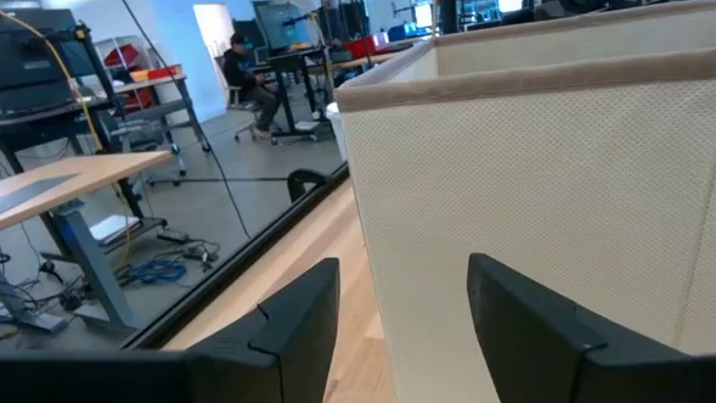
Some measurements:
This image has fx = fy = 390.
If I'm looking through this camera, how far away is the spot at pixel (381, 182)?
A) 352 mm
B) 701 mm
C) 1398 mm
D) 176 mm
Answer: D
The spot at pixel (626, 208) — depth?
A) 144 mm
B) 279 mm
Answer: A
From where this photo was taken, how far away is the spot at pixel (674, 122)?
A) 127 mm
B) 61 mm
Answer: A
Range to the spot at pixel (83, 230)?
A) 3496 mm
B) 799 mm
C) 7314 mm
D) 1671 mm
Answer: D
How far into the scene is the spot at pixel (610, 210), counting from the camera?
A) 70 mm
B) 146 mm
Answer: B
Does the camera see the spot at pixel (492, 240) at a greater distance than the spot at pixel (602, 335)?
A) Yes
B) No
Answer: A
